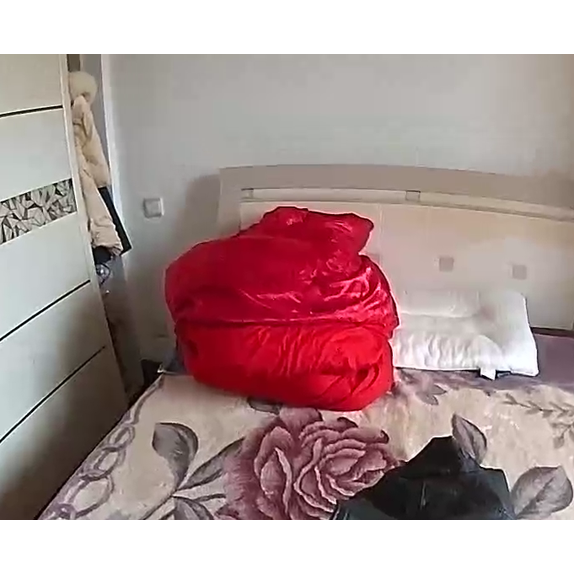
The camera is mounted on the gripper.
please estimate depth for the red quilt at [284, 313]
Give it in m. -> 1.28 m
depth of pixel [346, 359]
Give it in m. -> 1.27 m
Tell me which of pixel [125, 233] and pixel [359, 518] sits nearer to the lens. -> pixel [359, 518]
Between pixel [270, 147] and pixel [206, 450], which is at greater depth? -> pixel [270, 147]
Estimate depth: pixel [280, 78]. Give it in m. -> 1.78 m
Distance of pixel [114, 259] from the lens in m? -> 2.10 m
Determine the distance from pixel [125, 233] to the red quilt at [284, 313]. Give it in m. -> 1.12 m
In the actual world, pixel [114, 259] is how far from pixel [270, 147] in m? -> 0.79 m
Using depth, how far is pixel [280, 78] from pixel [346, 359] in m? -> 1.10 m
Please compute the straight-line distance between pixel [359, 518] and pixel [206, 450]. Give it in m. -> 0.59 m
